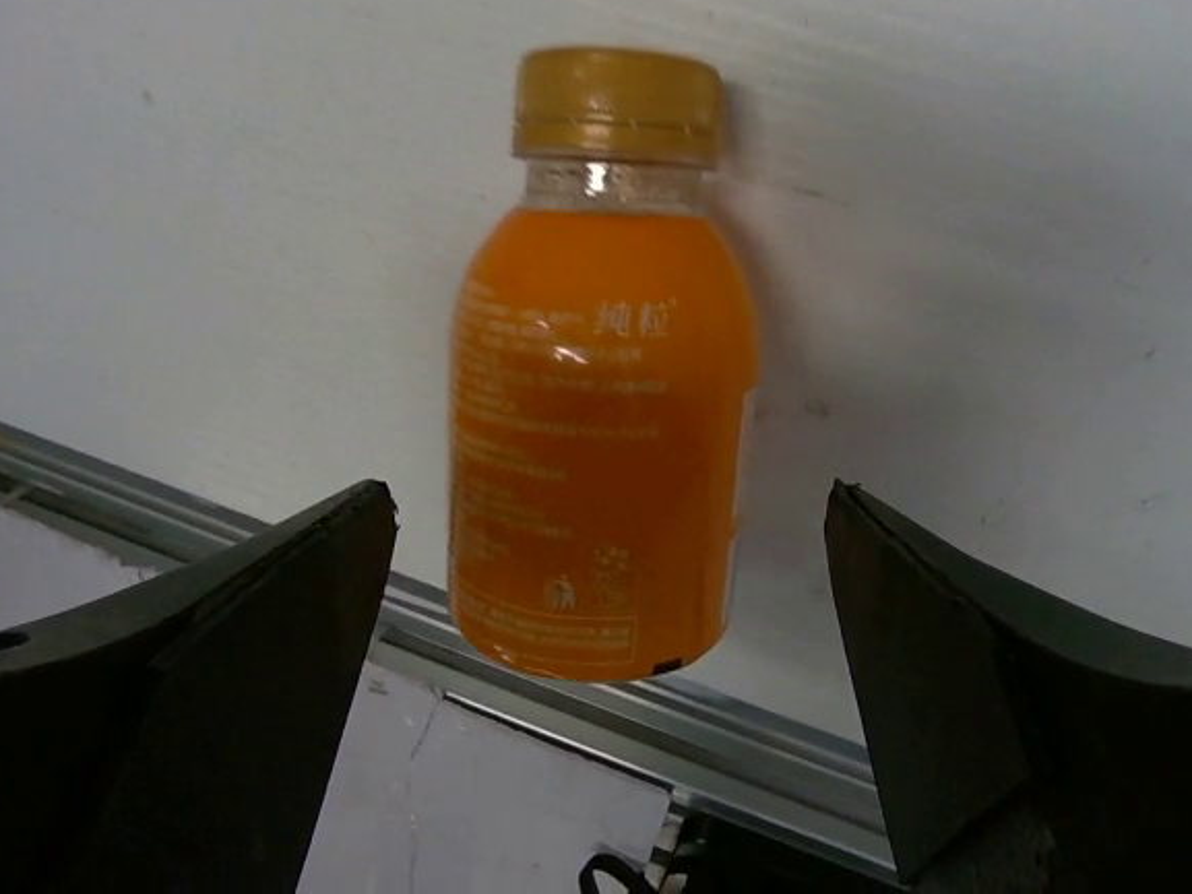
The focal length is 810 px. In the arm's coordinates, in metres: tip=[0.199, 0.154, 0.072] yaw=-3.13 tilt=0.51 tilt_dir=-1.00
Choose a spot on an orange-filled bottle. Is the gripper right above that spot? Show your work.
Orange-filled bottle: at (604, 362)
Spot straight below the gripper: (609, 500)
Error right in the picture ≈ -0.002 m
Error up in the picture ≈ 0.026 m
Picture right, in the arm's axes = (cos(yaw), sin(yaw)) = (cos(-3.13), sin(-3.13)) = (-1.000, -0.012)
Picture up, in the arm's axes = (-sin(yaw), cos(yaw)) = (0.012, -1.000)
Move = error right × picture right + error up × picture up = -0.002 × (-1.000, -0.012) + 0.026 × (0.012, -1.000) = (0.002, -0.026) m
Target = tip + move = (0.199, 0.154) + (0.002, -0.026) = (0.201, 0.128) m
Distance to move = √(0.002² + (-0.026)²) = 0.026 m
Lined up (within 0.02 m)? 0.026 ≥ 0.02, so no
